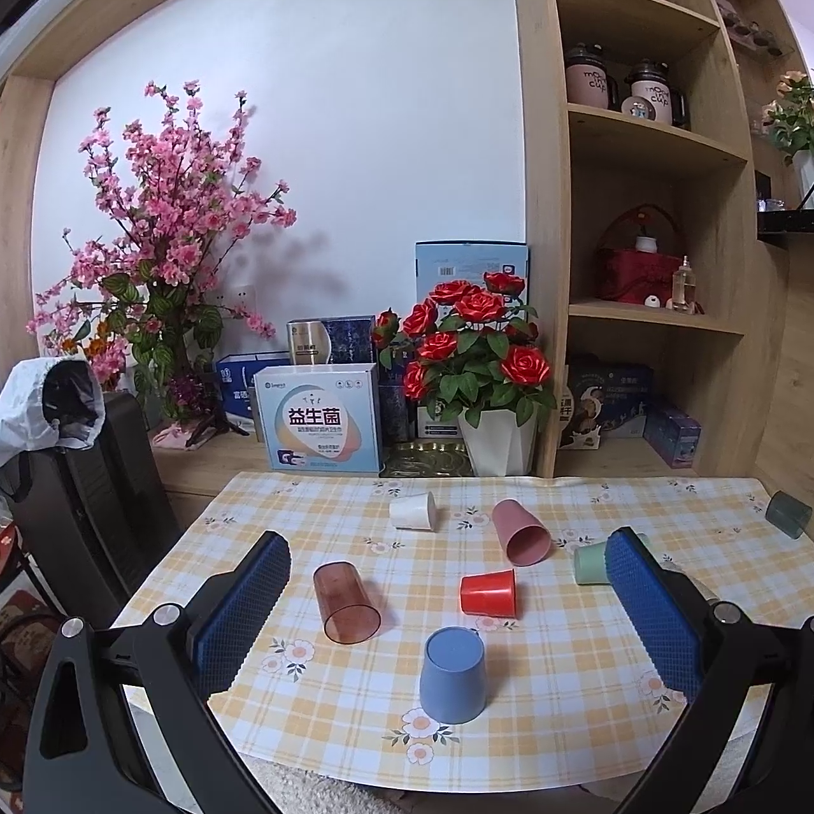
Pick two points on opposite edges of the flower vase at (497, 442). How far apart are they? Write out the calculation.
Physical size ≈ 13.7 cm
Endpoints: (465, 442), (532, 442)
Size in pixels = 532 − 465 = 67 px
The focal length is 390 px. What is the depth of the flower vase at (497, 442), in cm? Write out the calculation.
Depth = focal length × physical size ÷ size in pixels = 390 × 13.7 ÷ 67 = 79.7 cm
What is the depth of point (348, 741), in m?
0.29
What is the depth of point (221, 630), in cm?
6.9
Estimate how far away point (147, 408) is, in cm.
108.9
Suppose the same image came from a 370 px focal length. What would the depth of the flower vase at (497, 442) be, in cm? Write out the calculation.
Depth = focal length × physical size ÷ size in pixels = 370 × 13.7 ÷ 67 = 75.7 cm
